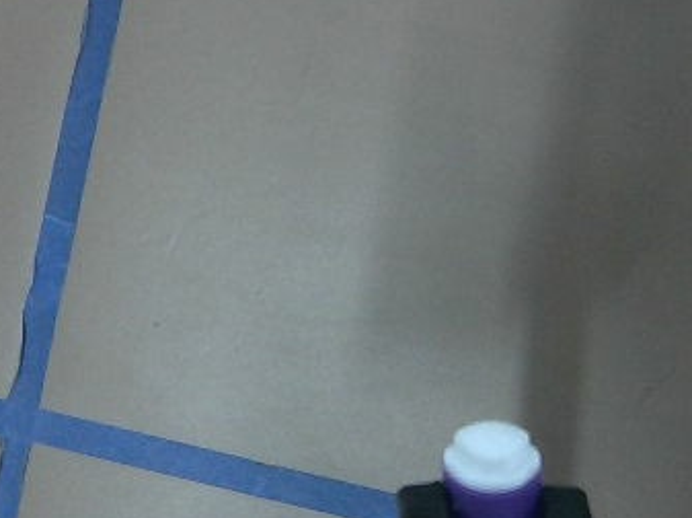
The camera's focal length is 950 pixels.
Relative to the camera, the point at (534, 105) sits at a depth of 0.256 m.
Relative to the camera, the point at (674, 210) sits at a depth of 0.253 m.
Relative to the camera, the point at (376, 348) sits at a depth of 0.268 m.
Relative to the camera, the point at (72, 344) sits at a depth of 0.280 m.
Relative to the camera, the point at (366, 70) sits at a depth of 0.261 m.
Relative to the camera, the point at (144, 461) sits at a depth of 0.280 m.
The scene depth at the point at (506, 358) is 0.263 m.
